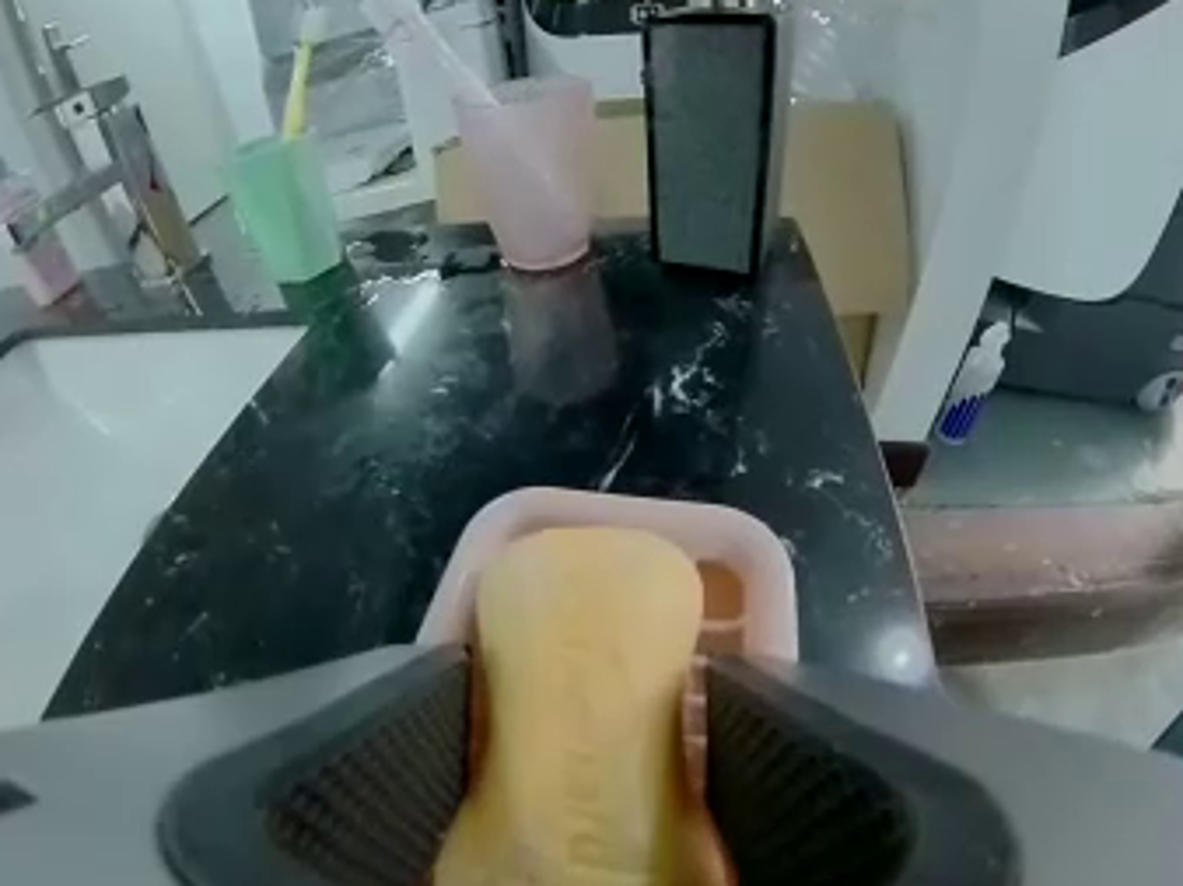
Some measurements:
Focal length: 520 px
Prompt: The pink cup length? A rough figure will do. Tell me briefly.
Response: It's 10cm long.

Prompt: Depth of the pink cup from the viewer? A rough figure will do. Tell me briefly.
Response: About 26cm from the camera.

